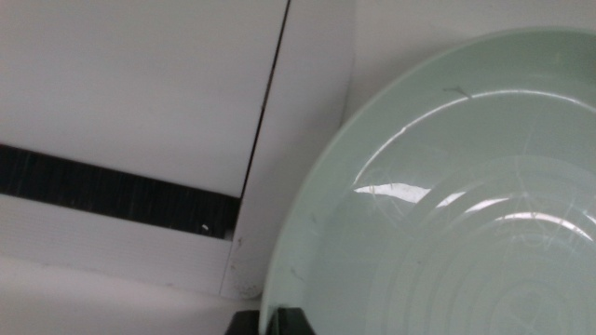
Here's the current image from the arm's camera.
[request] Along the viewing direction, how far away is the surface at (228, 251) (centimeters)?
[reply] 11.8 cm.
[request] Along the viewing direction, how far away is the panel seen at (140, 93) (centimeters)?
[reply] 11.2 cm.
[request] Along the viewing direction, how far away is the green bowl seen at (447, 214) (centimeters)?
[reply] 12.4 cm.
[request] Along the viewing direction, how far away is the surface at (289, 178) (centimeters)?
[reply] 11.7 cm.
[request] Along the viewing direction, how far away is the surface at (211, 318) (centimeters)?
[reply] 11.9 cm.
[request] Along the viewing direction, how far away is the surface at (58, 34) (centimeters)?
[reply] 11.0 cm.
